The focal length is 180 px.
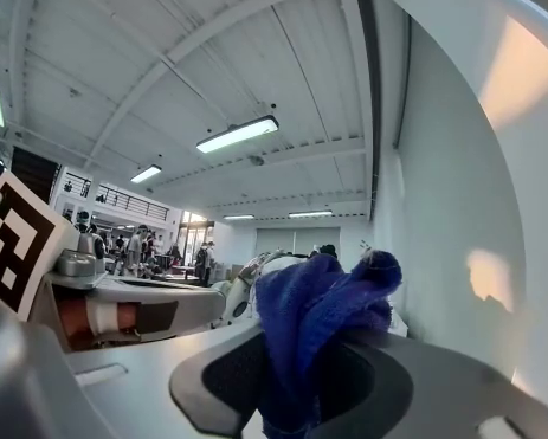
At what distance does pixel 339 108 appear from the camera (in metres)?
1.811

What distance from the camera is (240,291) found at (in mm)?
1487

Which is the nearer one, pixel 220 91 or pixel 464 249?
pixel 464 249

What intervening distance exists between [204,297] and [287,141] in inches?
105.84

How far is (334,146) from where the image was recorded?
2.358m

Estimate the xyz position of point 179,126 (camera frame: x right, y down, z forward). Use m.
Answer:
(-1.377, -1.338, 2.323)

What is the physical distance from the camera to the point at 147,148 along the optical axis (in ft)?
9.312

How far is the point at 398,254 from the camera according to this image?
4.830 feet

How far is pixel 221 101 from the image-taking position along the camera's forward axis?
1.911m

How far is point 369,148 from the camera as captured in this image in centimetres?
207.7

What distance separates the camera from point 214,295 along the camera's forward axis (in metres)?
0.144

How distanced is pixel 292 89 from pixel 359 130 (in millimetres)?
1033

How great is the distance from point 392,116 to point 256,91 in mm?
1441

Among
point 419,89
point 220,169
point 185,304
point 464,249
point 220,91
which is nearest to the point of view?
point 185,304

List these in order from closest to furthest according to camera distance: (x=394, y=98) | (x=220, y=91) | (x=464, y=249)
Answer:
(x=464, y=249) < (x=394, y=98) < (x=220, y=91)

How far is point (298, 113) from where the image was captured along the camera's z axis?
1.992 metres

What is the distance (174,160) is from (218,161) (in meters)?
0.894

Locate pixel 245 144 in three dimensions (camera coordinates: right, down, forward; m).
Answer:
(-0.453, -1.154, 2.695)

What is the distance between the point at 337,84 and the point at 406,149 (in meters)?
0.954

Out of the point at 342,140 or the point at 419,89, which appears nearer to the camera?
the point at 419,89

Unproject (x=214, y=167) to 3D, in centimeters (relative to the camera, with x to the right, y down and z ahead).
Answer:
(-116.3, -101.6, 342.1)

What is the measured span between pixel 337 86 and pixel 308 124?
2.137 feet

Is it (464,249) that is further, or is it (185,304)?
(464,249)
